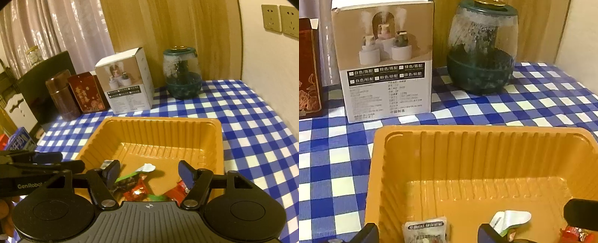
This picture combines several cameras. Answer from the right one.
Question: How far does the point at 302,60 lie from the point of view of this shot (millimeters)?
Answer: 357

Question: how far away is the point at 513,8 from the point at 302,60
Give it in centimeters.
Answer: 36.1

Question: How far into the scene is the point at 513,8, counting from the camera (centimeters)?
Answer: 46.2

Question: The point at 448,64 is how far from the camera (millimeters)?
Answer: 515

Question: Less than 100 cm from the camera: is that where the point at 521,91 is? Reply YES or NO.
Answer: YES

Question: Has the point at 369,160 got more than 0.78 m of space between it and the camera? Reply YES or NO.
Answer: NO

